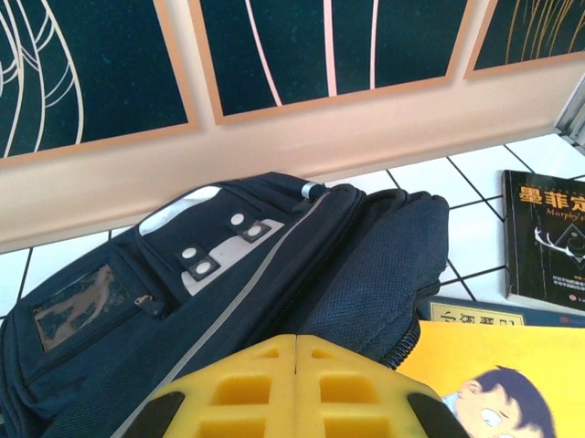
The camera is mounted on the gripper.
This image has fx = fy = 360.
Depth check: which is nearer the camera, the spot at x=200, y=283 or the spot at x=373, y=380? the spot at x=373, y=380
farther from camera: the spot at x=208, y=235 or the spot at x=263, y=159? the spot at x=263, y=159
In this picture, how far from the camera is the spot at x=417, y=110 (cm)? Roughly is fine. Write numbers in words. fifty-two centimetres
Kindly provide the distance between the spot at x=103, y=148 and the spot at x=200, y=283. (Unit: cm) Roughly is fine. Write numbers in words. twenty-two centimetres
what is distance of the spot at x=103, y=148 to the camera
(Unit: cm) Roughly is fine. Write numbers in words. forty-four centimetres
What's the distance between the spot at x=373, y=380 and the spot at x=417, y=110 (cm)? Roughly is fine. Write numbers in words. fifty-two centimetres
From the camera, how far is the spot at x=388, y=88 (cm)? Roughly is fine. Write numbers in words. forty-eight centimetres
